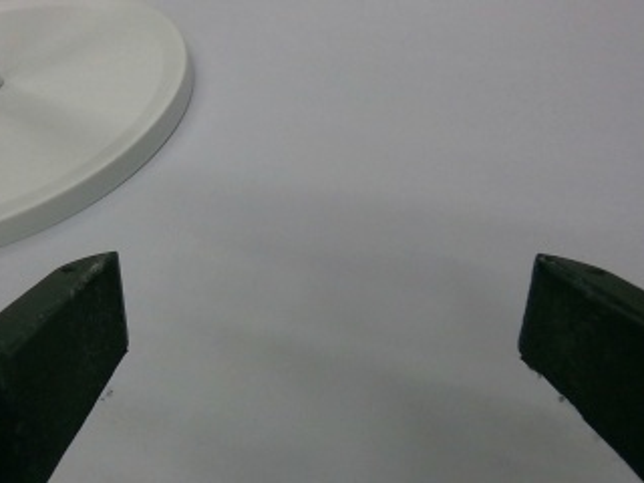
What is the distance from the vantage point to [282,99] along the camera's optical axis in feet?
0.69

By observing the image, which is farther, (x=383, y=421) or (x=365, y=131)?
(x=365, y=131)

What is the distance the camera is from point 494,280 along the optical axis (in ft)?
0.49

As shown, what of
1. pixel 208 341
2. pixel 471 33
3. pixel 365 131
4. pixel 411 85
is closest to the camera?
pixel 208 341

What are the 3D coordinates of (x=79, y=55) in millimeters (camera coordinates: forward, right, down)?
(221, -129, -99)

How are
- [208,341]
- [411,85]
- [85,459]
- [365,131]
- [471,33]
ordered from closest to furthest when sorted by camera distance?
[85,459] → [208,341] → [365,131] → [411,85] → [471,33]

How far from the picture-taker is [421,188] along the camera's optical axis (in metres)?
0.17

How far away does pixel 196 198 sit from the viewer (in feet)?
0.56

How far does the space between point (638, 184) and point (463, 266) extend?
0.271 feet

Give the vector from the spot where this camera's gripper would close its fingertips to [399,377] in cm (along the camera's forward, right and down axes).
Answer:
(1.4, 2.3, 3.2)

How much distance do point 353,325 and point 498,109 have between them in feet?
0.43

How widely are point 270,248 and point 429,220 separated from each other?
0.06 meters

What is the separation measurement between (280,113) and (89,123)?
0.09 meters

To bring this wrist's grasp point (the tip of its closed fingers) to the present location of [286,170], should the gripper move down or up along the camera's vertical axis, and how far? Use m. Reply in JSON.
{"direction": "up", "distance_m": 0.036}

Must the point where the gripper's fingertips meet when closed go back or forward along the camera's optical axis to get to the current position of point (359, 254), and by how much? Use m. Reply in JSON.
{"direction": "forward", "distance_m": 0.041}

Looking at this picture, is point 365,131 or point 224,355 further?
point 365,131

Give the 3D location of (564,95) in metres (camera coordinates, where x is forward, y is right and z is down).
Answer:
(0.213, 0.112, -0.068)

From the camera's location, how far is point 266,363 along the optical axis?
0.13 metres

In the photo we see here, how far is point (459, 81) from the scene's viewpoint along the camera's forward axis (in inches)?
8.68

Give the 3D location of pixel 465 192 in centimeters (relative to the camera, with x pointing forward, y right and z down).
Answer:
(17.3, 5.5, -1.9)

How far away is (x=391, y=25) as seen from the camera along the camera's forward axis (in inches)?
10.10

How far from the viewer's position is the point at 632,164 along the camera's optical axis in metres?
0.18

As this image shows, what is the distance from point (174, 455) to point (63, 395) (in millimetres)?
58

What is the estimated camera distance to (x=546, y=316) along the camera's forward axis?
0.291ft

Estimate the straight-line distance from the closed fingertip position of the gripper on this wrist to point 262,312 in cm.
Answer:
3.6

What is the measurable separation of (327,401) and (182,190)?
101 millimetres

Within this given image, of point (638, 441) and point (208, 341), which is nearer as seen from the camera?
point (638, 441)
